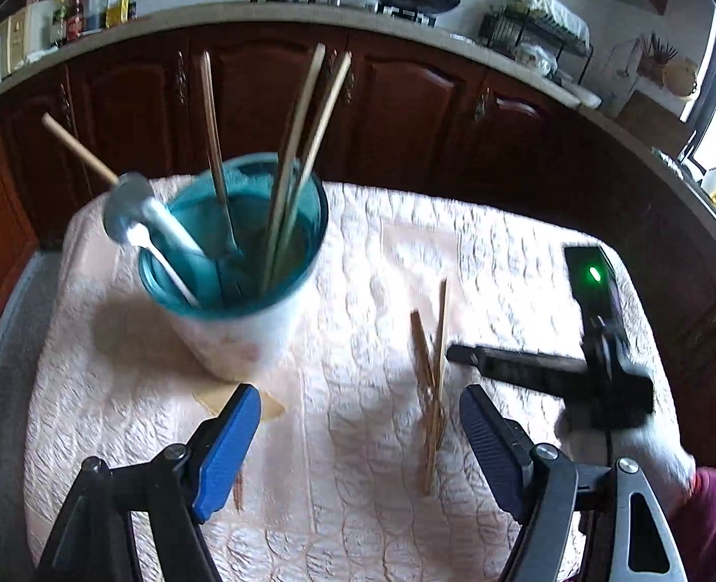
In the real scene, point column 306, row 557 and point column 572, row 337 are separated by 15.9 in, point to point.
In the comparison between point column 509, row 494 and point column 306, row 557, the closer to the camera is point column 509, row 494.
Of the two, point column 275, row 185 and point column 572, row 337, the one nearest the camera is point column 275, row 185.
